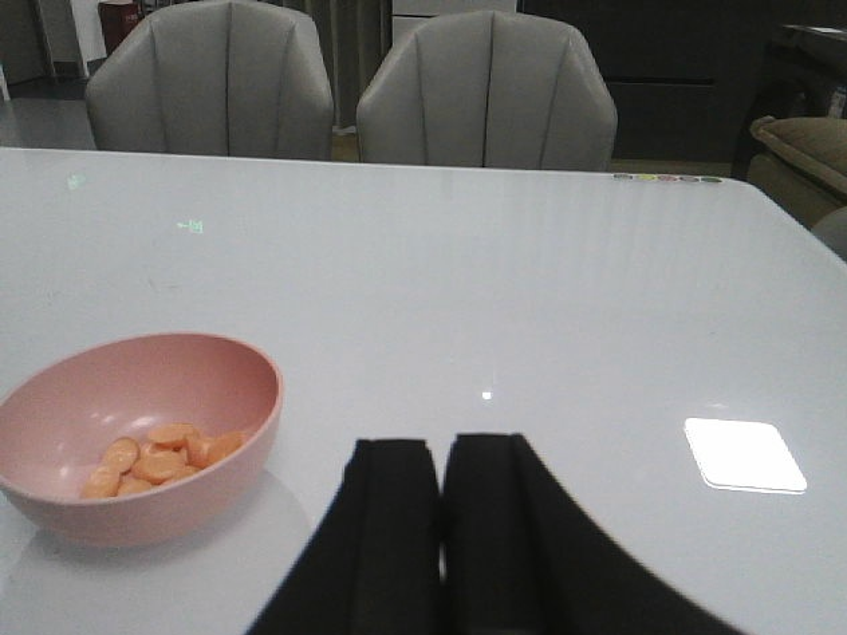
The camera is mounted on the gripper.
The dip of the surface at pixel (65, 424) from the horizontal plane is 62 degrees.
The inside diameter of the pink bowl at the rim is 4.9in.
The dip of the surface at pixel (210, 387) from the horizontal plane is 57 degrees.
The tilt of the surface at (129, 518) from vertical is 16 degrees.
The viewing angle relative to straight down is 61 degrees.
